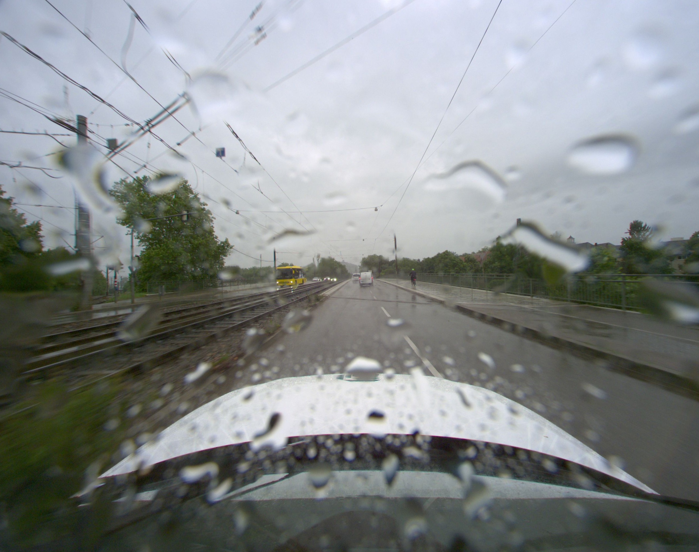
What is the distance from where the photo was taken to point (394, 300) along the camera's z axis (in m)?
15.6

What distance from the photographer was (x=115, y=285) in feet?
65.1

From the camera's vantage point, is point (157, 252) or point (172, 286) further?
point (172, 286)

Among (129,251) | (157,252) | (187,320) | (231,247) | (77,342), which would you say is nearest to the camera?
(77,342)

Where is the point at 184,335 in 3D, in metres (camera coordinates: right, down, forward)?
(-4.76, 1.69, 7.33)

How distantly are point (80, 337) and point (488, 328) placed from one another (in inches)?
459

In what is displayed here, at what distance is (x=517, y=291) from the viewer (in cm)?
1482

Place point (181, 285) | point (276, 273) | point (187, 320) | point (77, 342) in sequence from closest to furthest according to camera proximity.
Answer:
1. point (77, 342)
2. point (187, 320)
3. point (181, 285)
4. point (276, 273)

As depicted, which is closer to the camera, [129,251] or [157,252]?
[129,251]

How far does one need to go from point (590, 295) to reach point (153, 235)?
38.2 meters

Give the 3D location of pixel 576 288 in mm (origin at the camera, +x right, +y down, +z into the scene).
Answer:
(9084, 554, 10682)

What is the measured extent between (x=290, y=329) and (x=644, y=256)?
79.4m

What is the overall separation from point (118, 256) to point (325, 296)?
54.6 feet

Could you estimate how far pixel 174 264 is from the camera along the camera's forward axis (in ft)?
92.8

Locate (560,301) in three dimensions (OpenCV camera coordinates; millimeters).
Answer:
(9390, 1218, 11927)

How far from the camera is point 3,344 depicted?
6.51 m

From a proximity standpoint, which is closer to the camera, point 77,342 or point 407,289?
point 77,342

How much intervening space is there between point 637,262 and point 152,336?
81014 millimetres

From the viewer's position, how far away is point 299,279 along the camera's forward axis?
144 ft

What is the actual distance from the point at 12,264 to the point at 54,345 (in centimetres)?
3870

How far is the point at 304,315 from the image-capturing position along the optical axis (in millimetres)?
9881

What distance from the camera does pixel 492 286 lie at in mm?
17616

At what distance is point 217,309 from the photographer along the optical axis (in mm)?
12202
